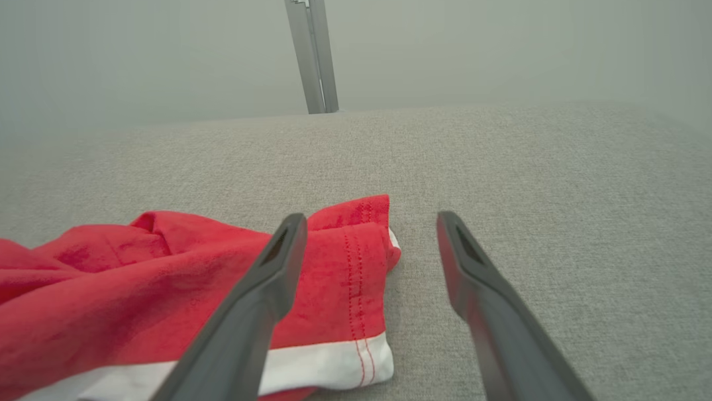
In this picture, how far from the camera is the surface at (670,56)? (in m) The camera is 0.589m from the surface at (670,56).
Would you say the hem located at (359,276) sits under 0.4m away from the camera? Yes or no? yes
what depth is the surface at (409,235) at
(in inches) 9.0in from the camera.
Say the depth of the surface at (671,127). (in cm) 33.5cm, roughly.
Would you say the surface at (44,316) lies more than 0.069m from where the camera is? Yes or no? yes
